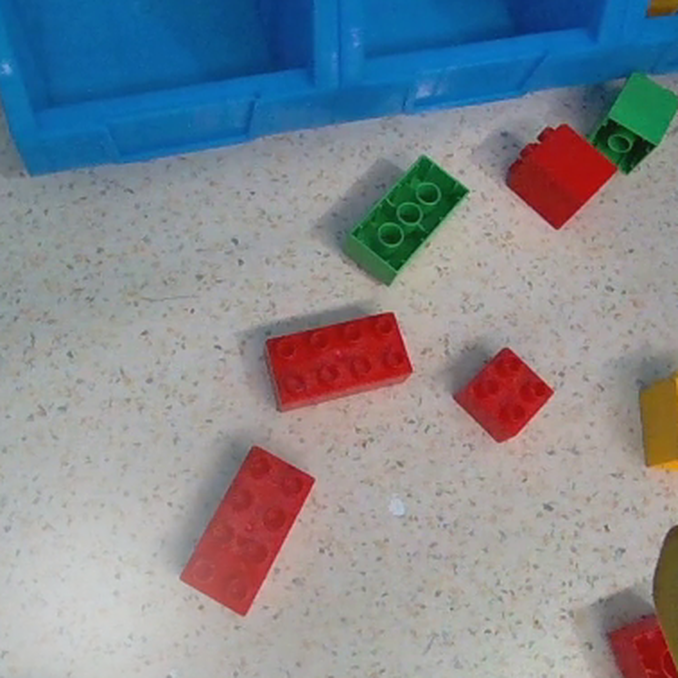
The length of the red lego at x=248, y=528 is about 6.3 centimeters.
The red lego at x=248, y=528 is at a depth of 29.5 centimeters.
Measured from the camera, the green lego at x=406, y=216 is 35.9 centimeters away.
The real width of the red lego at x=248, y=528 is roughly 3.1 centimeters.
